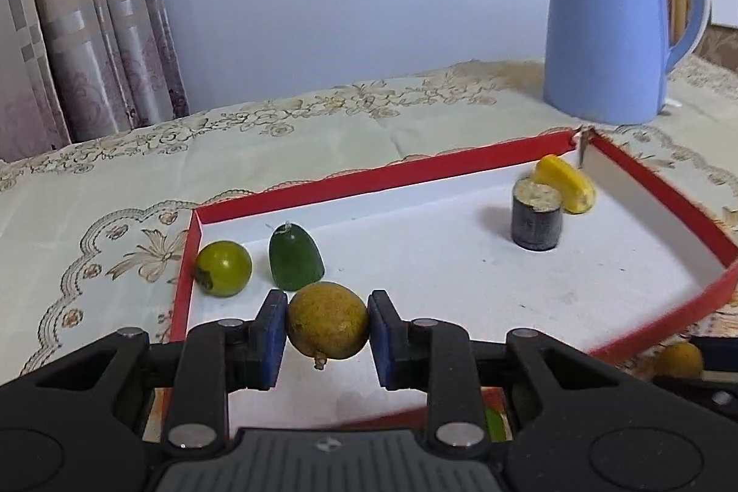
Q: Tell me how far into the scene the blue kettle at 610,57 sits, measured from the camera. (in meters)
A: 0.405 m.
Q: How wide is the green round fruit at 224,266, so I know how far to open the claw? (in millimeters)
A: 35 mm.
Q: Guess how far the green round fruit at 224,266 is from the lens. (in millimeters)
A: 266 mm.
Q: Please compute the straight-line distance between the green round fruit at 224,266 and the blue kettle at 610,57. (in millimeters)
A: 432 mm.
